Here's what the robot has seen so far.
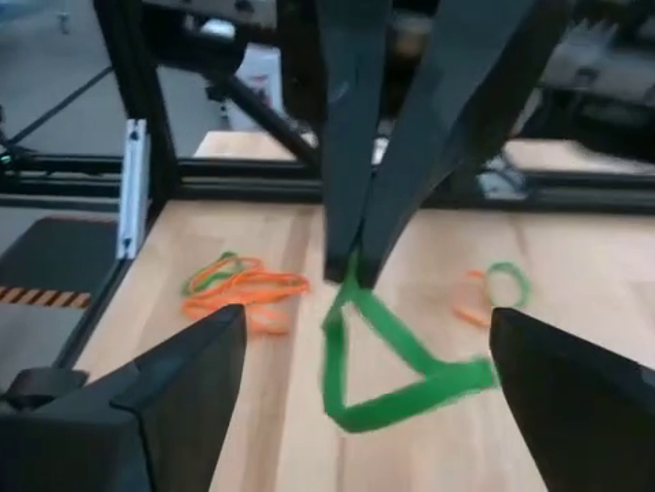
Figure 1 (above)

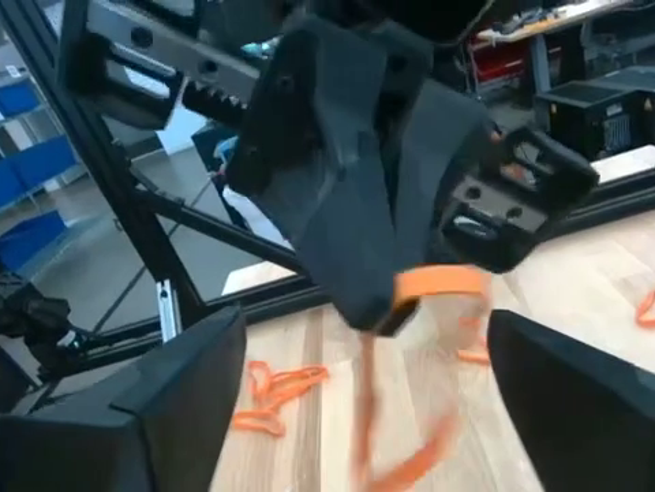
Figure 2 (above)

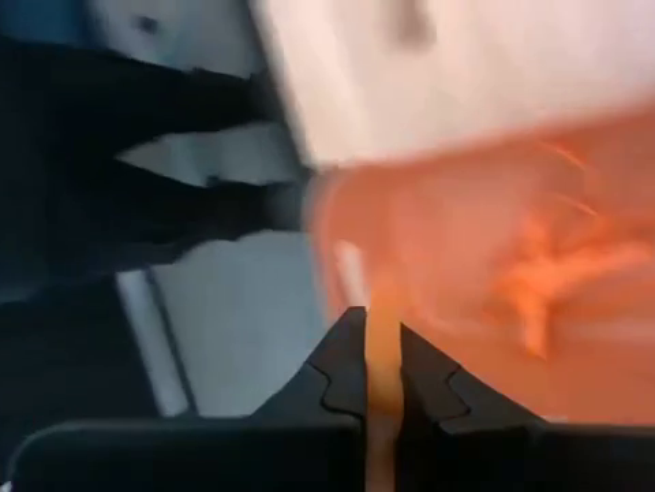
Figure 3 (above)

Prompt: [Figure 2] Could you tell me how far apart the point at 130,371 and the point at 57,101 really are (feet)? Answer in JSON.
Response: {"value_ft": 1.7}

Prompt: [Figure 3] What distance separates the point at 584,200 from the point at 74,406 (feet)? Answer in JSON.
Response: {"value_ft": 6.7}

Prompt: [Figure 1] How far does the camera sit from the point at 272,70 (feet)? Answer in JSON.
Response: {"value_ft": 7.2}

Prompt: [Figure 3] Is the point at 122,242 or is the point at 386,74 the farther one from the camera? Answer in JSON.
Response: {"value": "point at 122,242"}

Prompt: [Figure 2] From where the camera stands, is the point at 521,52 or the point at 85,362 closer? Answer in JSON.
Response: {"value": "point at 85,362"}

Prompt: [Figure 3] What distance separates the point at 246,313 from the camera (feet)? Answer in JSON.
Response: {"value_ft": 5.3}

